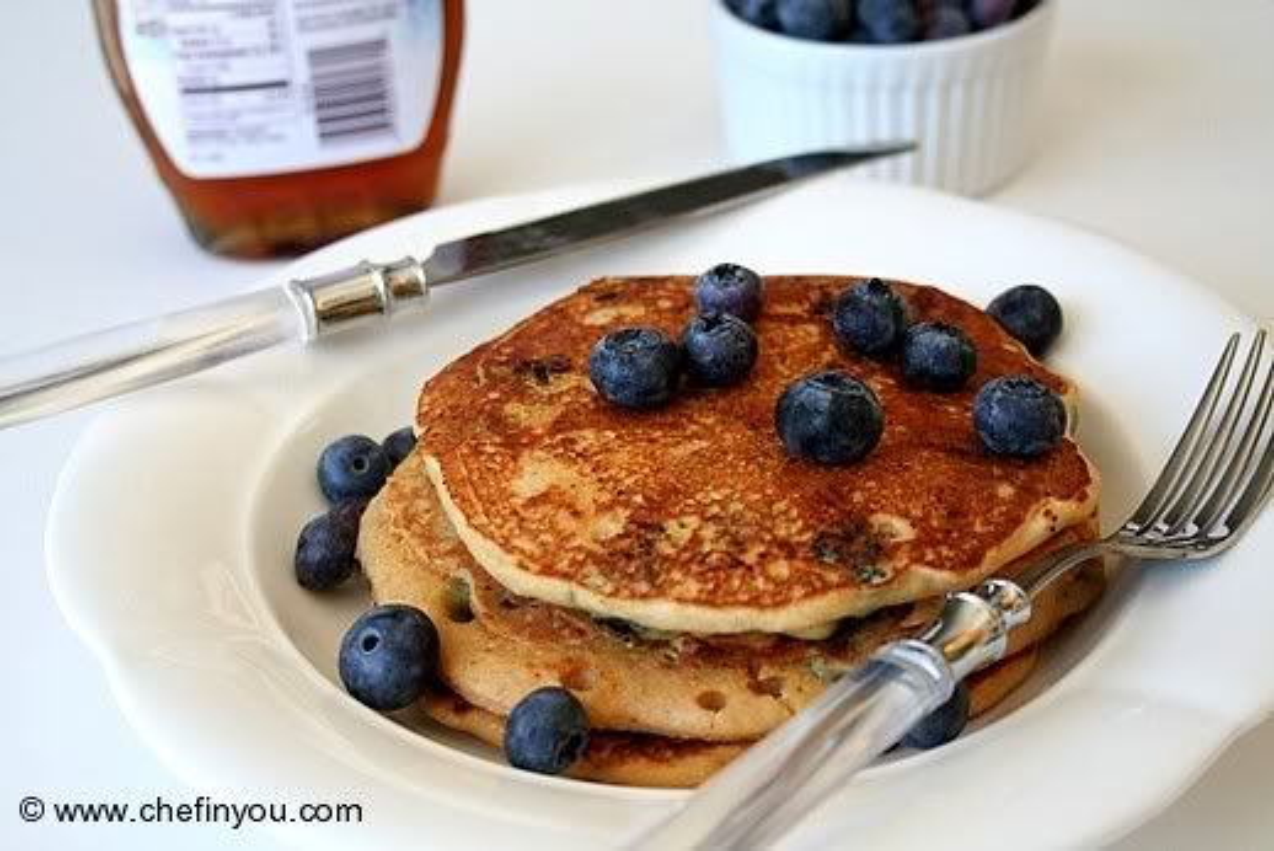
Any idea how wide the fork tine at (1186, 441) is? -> 0.3 cm.
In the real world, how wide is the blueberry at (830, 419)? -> 1.6 cm.
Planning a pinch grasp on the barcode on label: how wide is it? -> 1.9 cm.
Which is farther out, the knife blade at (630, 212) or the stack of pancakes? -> The knife blade.
